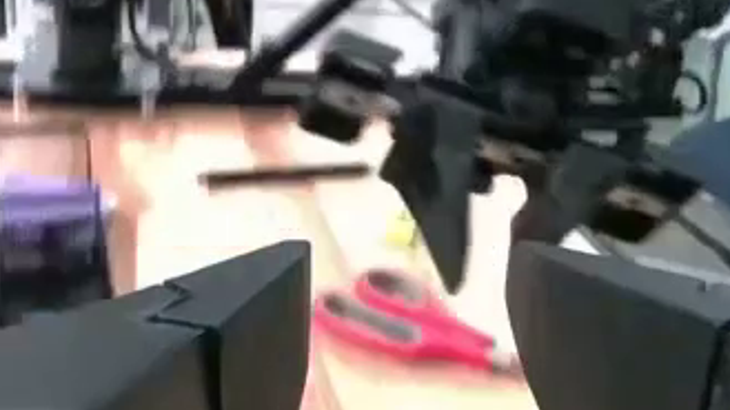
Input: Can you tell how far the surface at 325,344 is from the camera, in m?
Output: 0.392
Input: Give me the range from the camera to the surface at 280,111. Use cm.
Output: 69.5
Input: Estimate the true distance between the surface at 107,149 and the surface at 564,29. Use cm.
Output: 39.6
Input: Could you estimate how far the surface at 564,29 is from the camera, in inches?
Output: 11.9
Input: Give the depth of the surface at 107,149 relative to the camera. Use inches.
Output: 22.4
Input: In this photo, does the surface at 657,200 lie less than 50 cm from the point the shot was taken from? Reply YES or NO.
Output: YES
